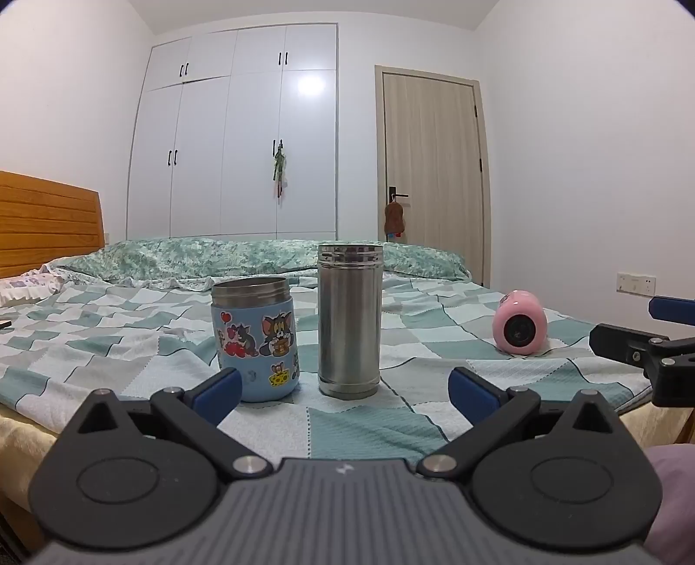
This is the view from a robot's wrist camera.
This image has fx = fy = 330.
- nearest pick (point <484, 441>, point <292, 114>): point <484, 441>
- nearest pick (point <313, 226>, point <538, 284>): point <538, 284>
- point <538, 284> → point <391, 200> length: 1.2m
